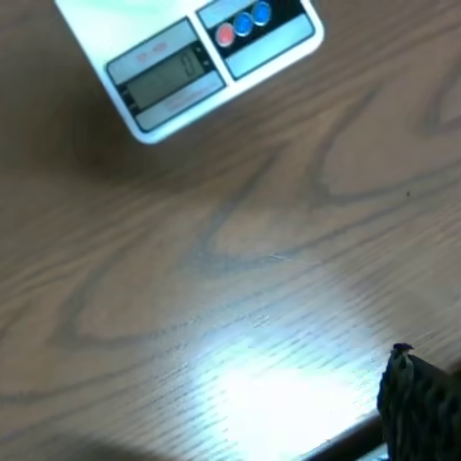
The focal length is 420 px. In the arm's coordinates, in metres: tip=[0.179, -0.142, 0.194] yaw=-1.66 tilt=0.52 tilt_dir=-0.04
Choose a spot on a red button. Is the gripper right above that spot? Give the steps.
Red button: at (226, 33)
Spot straight below the gripper: (197, 297)
Offset right in the image ≈ 0.020 m
Offset up in the image ≈ 0.181 m
Image right, in the arm's axes = (cos(yaw), sin(yaw)) = (cos(-1.66), sin(-1.66)) = (-0.089, -0.996)
Image up, in the arm's axes = (-sin(yaw), cos(yaw)) = (0.996, -0.089)
Move = offset right × image right + offset up × image up = 0.020 × (-0.089, -0.996) + 0.181 × (0.996, -0.089) = (0.178, -0.036) m
New position = tip + move = (0.179, -0.142) + (0.178, -0.036) = (0.357, -0.178) m
Distance to move = √(0.178² + (-0.036)²) = 0.182 m
Lined up (within 0.02 m)? 0.182 ≥ 0.02, so no
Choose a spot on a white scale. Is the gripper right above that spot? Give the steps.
White scale: at (179, 53)
Spot straight below the gripper: (197, 297)
Offset right in the image ≈ -0.012 m
Offset up in the image ≈ 0.169 m
Image right, in the arm's axes = (cos(yaw), sin(yaw)) = (cos(-1.66), sin(-1.66)) = (-0.089, -0.996)
Image up, in the arm's axes = (-sin(yaw), cos(yaw)) = (0.996, -0.089)
Move = offset right × image right + offset up × image up = -0.012 × (-0.089, -0.996) + 0.169 × (0.996, -0.089) = (0.169, -0.003) m
New position = tip + move = (0.179, -0.142) + (0.169, -0.003) = (0.348, -0.145) m
Distance to move = √(0.169² + (-0.003)²) = 0.169 m
Lined up (within 0.02 m)? 0.169 ≥ 0.02, so no
